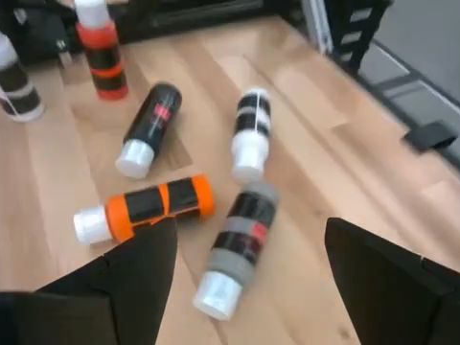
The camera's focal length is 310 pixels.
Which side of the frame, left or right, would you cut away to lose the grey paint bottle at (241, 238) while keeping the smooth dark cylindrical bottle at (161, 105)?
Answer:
Right.
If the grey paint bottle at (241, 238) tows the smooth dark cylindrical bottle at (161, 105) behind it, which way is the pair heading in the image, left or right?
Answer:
Right.
